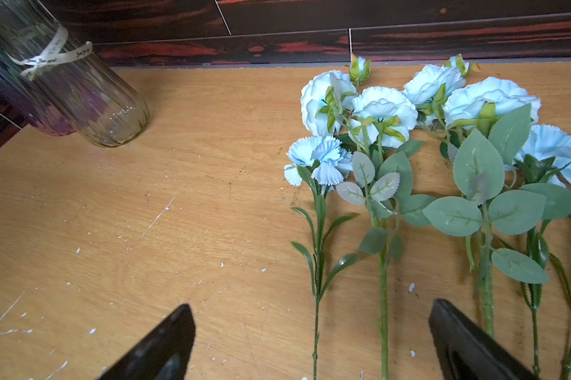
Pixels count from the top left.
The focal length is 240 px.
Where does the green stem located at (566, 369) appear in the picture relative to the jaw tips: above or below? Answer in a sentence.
In the picture, the green stem located at (566, 369) is below the jaw tips.
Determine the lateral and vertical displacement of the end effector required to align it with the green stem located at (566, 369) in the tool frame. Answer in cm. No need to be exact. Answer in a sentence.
The alignment correction needed for the green stem located at (566, 369) in the tool frame is 18 centimeters right and 10 centimeters down.
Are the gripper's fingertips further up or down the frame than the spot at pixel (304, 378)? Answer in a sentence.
The gripper's fingertips are further up in the frame.
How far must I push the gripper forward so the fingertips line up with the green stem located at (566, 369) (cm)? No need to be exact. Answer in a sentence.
The along-axis distance from the fingertips to the green stem located at (566, 369) works out to 3 centimeters.
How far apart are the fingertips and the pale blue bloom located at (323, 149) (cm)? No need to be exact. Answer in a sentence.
The pale blue bloom located at (323, 149) is located 17 centimeters from the end effector's fingertips.
